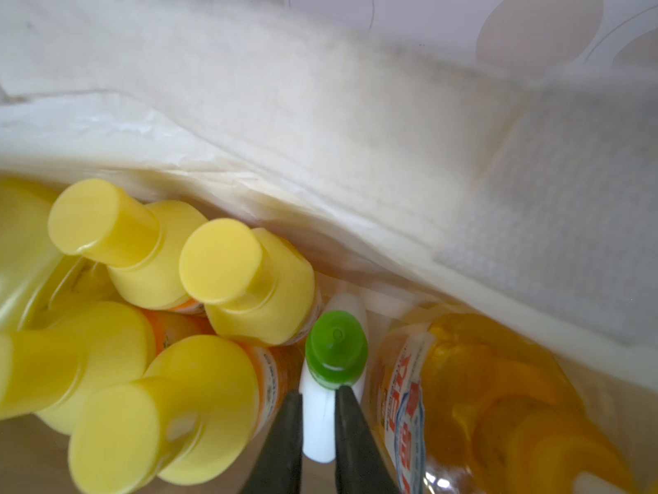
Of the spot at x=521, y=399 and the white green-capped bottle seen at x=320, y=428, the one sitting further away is the white green-capped bottle seen at x=320, y=428.
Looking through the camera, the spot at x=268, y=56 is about 0.049 m away.
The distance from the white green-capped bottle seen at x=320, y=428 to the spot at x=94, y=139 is 0.146 m.
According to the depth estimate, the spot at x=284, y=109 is 0.055 m from the camera.
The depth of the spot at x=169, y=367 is 0.107 m.
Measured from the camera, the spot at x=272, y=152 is 0.063 m away.
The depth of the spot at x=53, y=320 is 0.128 m.
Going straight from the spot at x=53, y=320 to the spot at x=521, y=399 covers 0.205 m.
